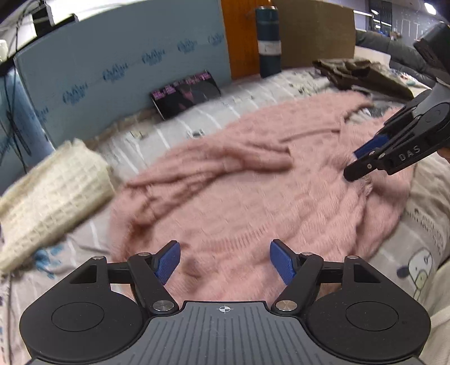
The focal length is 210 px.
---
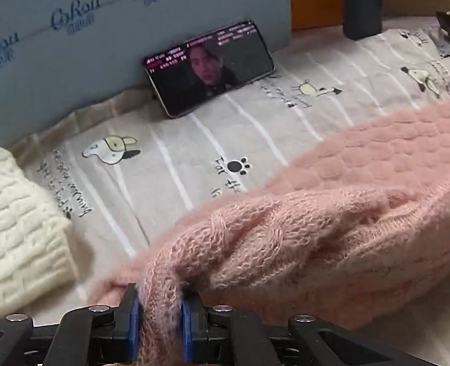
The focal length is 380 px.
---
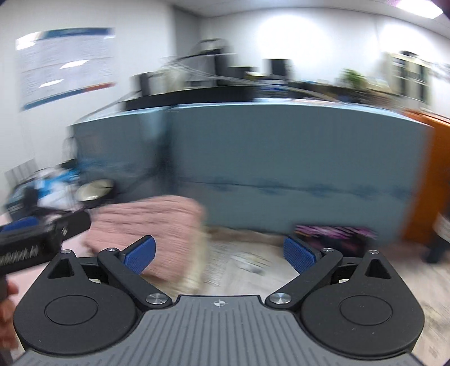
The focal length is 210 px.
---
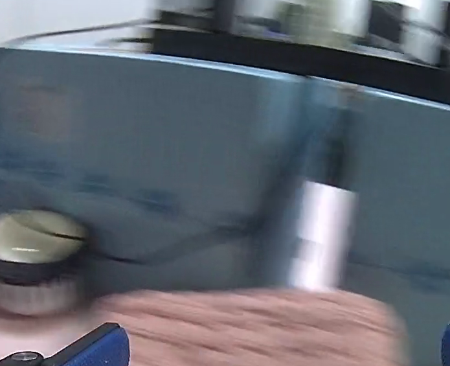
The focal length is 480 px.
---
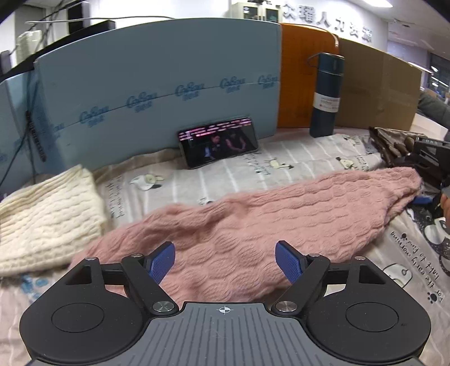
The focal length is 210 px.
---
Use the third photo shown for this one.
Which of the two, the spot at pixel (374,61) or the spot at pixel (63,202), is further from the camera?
the spot at pixel (374,61)
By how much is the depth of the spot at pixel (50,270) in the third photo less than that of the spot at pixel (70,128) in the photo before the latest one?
45 centimetres
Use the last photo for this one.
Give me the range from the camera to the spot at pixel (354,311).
~5 centimetres
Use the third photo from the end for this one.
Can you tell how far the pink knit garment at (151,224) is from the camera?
~33 centimetres
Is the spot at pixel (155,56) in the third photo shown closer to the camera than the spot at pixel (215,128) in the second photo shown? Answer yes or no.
no
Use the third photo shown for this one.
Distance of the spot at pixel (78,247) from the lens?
~42 centimetres
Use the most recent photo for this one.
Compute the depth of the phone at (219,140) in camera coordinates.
~40 centimetres
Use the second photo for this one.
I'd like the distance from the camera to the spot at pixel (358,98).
~39 centimetres
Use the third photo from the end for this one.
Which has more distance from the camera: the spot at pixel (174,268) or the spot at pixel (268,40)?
the spot at pixel (268,40)
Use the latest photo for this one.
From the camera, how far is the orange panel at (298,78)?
~46 centimetres
